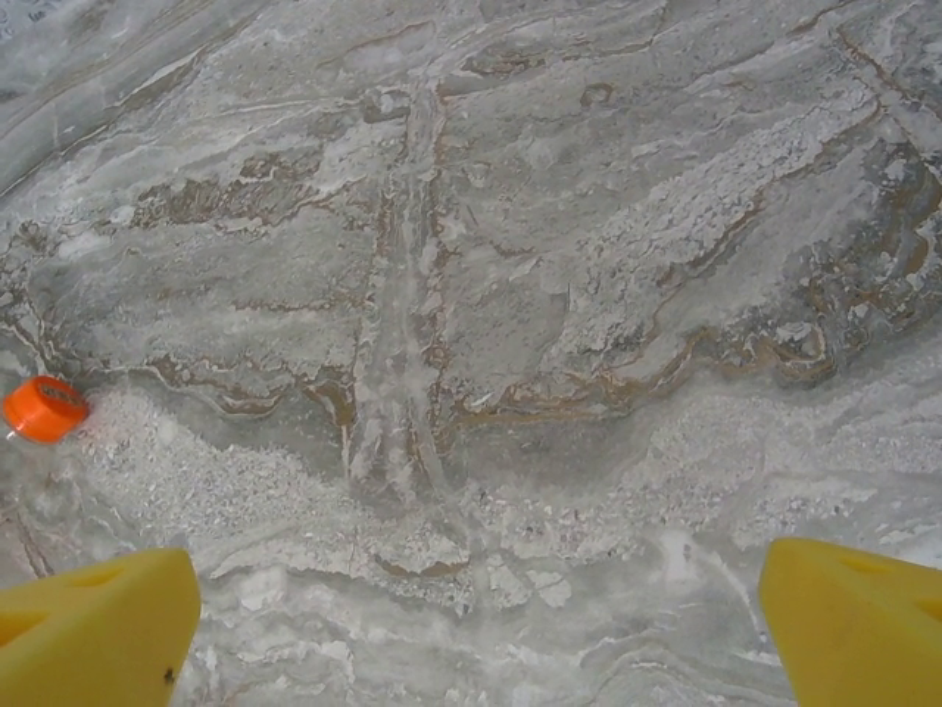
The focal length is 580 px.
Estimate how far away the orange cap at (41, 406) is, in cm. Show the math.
True span ≈ 3.0 cm
Edge pixels: (23, 385), (65, 434)
Span in pixels = √((65 − 23)² + (434 − 385)²) = 65 px
Distance = focal length × true span ÷ span in pixels = 580 × 3.0 ÷ 65 = 26.8 cm
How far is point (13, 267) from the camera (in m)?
0.342
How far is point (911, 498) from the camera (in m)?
0.185
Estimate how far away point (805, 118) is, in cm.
22.4
